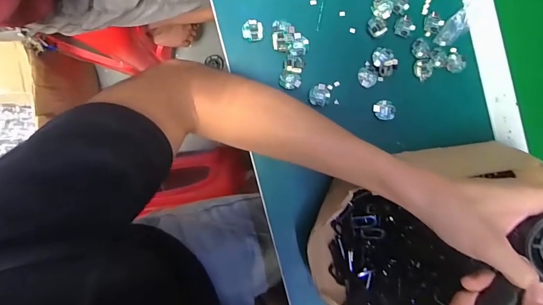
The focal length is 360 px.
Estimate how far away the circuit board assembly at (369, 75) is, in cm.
40.8
